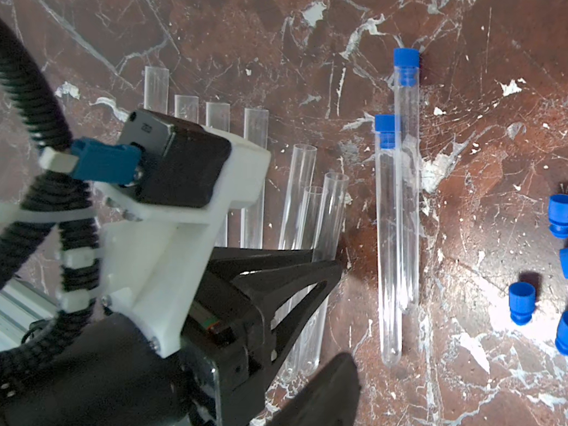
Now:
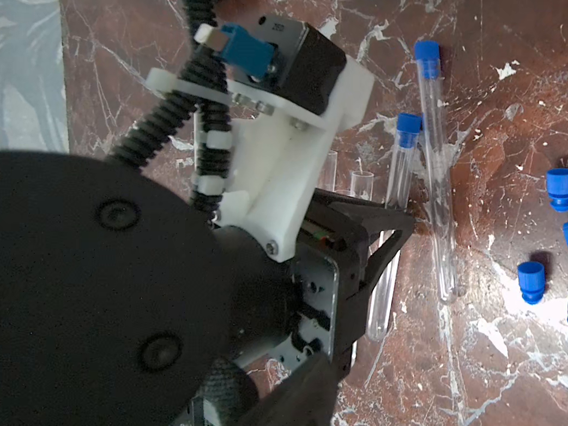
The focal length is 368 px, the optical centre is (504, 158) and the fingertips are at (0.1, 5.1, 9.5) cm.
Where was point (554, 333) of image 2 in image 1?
[538, 353]
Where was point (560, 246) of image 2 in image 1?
[553, 270]
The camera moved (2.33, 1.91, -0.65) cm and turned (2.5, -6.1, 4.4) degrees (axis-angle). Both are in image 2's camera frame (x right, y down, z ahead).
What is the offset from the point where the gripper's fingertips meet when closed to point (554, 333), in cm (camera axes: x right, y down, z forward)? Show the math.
In image 1: (538, 353)
Lens distortion: small
Without the rotation = (538, 353) rotated by (-2.5, 6.1, -4.4) degrees = (596, 373)
Disparity in x = 596 - 554 = 42 px
Pixels from centre = 596 - 504 = 92 px
Depth = (focal length * move right - pixels from centre * move ahead) / disparity = (368 * 2.33 - 92 * (-0.65)) / 42 = (857.44 - (-59.8)) / 42 = 917.24 / 42 = 21.8 cm
Right of the camera ~ 3.0 cm
Down from the camera ~ 9.6 cm
From the fingertips = (right, down, depth) - fingertips = (3.0, 9.6, 21.8) - (0.1, 5.1, 9.5) = (2.9, 4.5, 12.3) cm
Between the fingers? no
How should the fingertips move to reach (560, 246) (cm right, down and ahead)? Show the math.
In image 1: (553, 270)
Lens distortion: small
Without the rotation = (553, 270) rotated by (-2.5, 6.1, -4.4) degrees = (604, 285)
Disparity in x = 604 - 560 = 44 px
Pixels from centre = 604 - 504 = 100 px
Depth = (focal length * move right - pixels from centre * move ahead) / disparity = (368 * 2.33 - 100 * (-0.65)) / 44 = (857.44 - (-65)) / 44 = 922.44 / 44 = 21.0 cm
Right of the camera ~ 3.2 cm
Down from the camera ~ 4.7 cm
From the fingertips = (right, down, depth) - fingertips = (3.2, 4.7, 21.0) - (0.1, 5.1, 9.5) = (3.1, -0.4, 11.5) cm
Between the fingers? no
